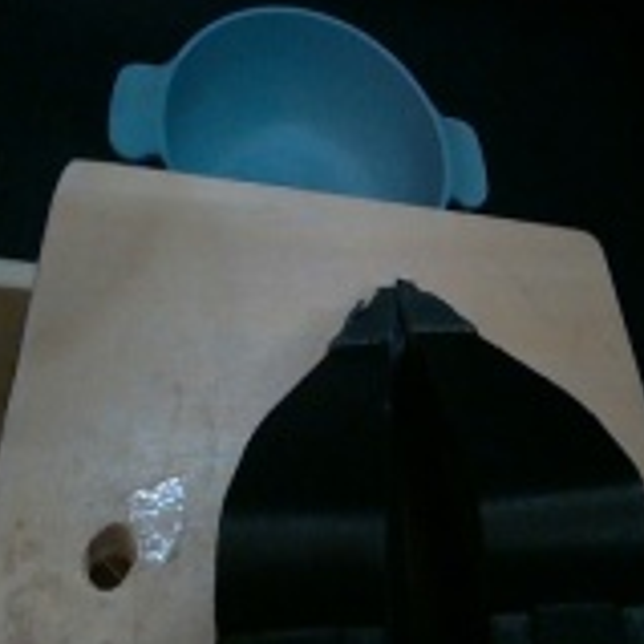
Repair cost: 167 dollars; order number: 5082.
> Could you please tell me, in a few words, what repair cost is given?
167 dollars
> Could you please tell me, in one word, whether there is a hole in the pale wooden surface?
Yes
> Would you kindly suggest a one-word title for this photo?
Kitchenware
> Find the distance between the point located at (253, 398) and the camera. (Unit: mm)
148
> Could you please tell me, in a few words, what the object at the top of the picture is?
A blue bowl with two handles
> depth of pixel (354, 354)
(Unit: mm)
109
